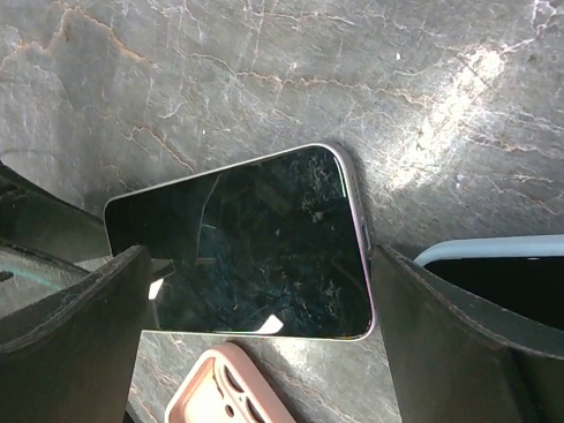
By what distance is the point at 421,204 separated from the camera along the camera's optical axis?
0.143 metres

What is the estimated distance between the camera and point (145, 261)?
0.144 m

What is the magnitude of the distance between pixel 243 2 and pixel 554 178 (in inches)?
4.88

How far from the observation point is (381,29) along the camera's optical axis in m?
0.140

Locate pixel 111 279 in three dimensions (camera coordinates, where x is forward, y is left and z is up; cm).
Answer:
(11.2, 4.3, -1.7)

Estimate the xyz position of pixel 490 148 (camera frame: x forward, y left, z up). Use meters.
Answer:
(0.128, -0.059, 0.018)

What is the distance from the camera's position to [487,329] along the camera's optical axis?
83 mm

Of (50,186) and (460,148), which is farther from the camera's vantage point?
(50,186)

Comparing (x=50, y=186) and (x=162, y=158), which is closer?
(x=162, y=158)

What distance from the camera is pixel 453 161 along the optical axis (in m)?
0.134

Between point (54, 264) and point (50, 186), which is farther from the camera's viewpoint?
point (50, 186)

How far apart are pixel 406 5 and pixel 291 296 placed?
0.351 feet

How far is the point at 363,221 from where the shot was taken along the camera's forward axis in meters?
0.152

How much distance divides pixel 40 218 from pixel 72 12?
0.389ft

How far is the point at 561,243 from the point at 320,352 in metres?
0.097

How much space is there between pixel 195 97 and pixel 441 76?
10.7 centimetres

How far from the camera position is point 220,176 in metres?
0.186

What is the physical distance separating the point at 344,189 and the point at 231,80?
7.0 cm

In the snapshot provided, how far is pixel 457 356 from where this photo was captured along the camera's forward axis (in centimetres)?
8.6

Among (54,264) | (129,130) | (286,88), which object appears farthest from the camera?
(129,130)

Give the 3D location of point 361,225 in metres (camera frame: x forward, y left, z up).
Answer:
(0.151, -0.026, -0.004)

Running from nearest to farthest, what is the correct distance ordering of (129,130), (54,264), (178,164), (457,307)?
(457,307)
(54,264)
(178,164)
(129,130)

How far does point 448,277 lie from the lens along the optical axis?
128mm
